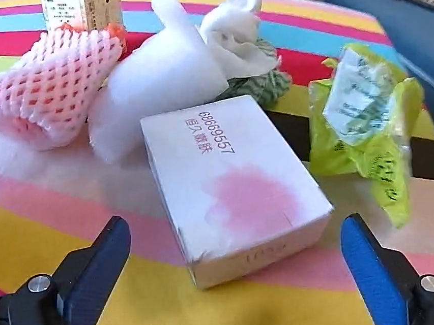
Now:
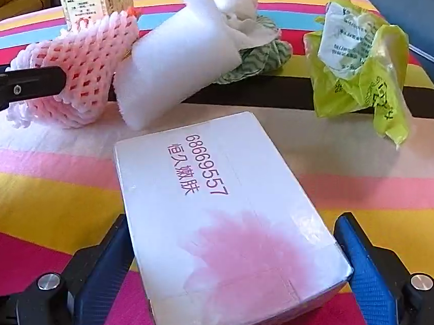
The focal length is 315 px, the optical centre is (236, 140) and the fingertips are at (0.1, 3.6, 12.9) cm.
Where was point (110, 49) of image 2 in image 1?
[83, 75]
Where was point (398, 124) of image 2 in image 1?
[399, 204]
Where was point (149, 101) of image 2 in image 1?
[123, 133]
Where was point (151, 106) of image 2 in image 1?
[126, 138]
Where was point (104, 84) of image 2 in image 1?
[75, 110]
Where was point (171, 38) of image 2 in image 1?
[152, 64]
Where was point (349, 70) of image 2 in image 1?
[356, 135]
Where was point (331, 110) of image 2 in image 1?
[328, 168]
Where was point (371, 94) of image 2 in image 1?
[376, 166]
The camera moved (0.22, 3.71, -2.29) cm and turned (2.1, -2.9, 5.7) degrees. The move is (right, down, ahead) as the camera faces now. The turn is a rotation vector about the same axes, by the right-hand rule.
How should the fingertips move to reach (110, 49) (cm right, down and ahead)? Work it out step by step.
Match in image 1: (83, 75)
Lens distortion: too large to triangulate
Depth by eye ≈ 19.7 cm
Right of the camera ≈ -8.7 cm
Down from the camera ≈ -6.3 cm
From the fingertips = (right, down, depth) - fingertips = (-8.7, -6.3, 19.7) - (0.1, 3.6, 12.9) = (-8.8, -9.9, 6.8) cm
Between the fingers? no
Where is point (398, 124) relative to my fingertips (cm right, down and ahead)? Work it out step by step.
Match in image 1: (399, 204)
Lens distortion: too large to triangulate
Depth by eye ≈ 15.0 cm
Right of the camera ≈ 8.5 cm
Down from the camera ≈ -0.9 cm
From the fingertips = (right, down, depth) - fingertips = (8.5, -0.9, 15.0) - (0.1, 3.6, 12.9) = (8.4, -4.5, 2.1) cm
Between the fingers? no
